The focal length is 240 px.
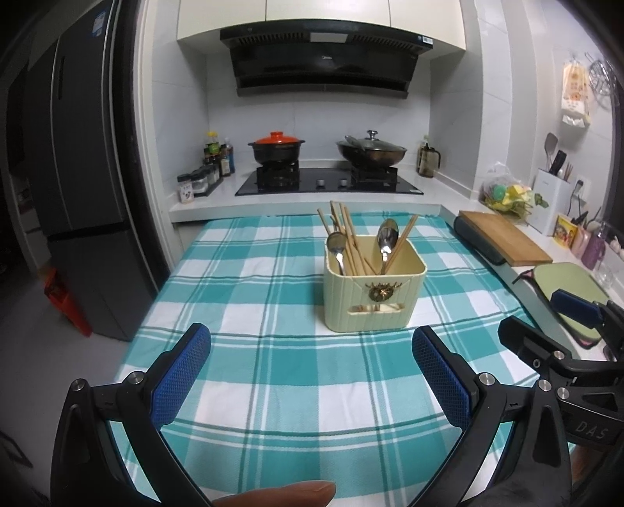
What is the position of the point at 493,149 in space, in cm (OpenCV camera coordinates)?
(80.4, -47.8, 74.5)

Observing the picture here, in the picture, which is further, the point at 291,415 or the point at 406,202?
the point at 406,202

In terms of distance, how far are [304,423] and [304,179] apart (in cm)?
95.0

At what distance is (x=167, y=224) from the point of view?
772mm

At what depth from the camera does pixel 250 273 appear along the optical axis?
55.1 centimetres

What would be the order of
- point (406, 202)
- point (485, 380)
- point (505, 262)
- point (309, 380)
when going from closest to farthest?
point (485, 380) < point (309, 380) < point (505, 262) < point (406, 202)

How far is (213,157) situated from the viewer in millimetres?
1071

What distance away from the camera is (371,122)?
114.9cm

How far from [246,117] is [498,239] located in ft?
4.163

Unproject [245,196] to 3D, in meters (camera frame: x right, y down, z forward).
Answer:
(-0.239, -0.232, 0.859)

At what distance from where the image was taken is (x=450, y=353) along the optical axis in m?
0.081

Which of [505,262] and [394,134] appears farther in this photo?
[394,134]

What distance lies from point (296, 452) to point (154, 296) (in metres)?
0.976

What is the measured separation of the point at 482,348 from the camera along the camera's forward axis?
0.340m

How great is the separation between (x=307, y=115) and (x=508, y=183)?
1027 mm

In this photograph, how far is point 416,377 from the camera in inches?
12.48

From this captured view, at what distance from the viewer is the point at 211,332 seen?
1.319 ft
